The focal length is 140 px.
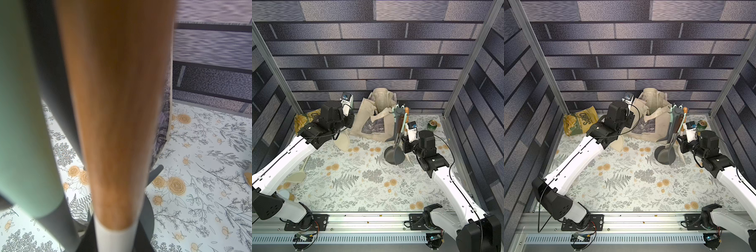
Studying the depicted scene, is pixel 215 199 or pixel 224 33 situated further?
pixel 224 33

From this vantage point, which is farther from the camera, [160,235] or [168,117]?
[168,117]

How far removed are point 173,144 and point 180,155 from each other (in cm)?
3.3

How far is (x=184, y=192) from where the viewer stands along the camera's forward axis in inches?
13.19

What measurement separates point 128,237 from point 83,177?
1.054 feet

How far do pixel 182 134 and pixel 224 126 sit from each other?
5.03 inches

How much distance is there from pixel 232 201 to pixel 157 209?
16.2cm

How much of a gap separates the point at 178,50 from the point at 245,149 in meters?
0.315

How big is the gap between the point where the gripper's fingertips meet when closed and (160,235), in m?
0.255

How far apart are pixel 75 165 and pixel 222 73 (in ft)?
1.621

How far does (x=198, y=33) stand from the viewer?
1.316 ft

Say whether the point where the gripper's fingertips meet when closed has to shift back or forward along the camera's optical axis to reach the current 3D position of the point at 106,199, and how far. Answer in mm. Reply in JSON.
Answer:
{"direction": "back", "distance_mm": 41}

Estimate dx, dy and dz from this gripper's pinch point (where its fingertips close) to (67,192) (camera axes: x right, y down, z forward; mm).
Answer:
(-136, 101, 237)

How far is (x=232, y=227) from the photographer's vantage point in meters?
0.297

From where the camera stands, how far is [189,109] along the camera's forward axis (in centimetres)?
49.5

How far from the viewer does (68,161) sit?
0.379 meters

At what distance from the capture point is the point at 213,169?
369 mm

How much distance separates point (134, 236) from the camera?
2.51 inches

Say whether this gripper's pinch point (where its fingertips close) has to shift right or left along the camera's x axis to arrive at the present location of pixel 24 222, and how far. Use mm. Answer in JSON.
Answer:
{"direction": "left", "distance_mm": 217}

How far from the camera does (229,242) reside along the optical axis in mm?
283

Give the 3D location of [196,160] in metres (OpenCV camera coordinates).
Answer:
(0.178, 0.084, 0.382)

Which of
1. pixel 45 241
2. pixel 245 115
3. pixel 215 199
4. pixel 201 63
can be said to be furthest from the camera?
pixel 245 115

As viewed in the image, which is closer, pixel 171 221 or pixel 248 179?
pixel 171 221

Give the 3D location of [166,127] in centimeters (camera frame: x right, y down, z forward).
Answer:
(10.5, 0.4, 38.7)

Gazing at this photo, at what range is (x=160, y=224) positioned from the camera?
0.296m

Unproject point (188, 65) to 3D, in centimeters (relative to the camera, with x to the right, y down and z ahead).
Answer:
(19.2, -17.6, 46.2)

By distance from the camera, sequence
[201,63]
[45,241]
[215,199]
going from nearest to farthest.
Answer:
[45,241] → [215,199] → [201,63]
